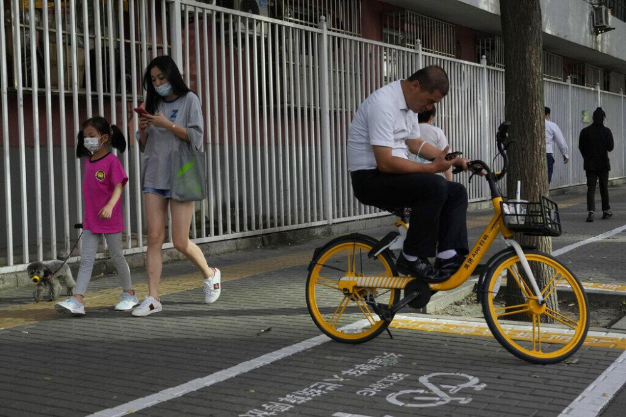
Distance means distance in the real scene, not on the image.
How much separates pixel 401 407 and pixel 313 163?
8201 millimetres

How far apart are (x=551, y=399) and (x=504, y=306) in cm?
119

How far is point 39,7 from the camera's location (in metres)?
8.59

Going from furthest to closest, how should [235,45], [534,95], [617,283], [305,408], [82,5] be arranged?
[235,45] → [82,5] → [617,283] → [534,95] → [305,408]

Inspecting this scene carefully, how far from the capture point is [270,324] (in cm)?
604

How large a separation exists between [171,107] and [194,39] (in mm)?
3781

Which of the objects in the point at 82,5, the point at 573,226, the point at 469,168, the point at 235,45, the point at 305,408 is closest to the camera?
the point at 305,408

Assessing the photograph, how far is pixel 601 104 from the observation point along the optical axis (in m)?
25.7

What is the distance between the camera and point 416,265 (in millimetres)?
5000

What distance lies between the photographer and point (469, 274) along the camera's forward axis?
4953 millimetres

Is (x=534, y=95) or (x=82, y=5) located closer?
(x=534, y=95)

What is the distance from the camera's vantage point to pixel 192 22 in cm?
1009

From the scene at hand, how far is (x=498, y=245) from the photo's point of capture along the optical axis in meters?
10.6

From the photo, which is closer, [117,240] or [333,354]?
[333,354]

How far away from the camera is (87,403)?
417cm

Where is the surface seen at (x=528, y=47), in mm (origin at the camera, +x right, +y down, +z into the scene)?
(1654, -1239, 6324)

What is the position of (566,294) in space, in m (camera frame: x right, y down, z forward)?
(1.62, 0.55, 5.27)

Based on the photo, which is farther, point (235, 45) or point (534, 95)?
point (235, 45)

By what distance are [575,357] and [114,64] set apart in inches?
231

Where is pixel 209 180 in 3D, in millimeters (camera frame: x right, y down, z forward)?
(-1265, -336, 10070)

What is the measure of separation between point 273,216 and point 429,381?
698cm

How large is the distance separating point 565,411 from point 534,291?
1.03 meters

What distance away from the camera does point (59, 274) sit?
281 inches
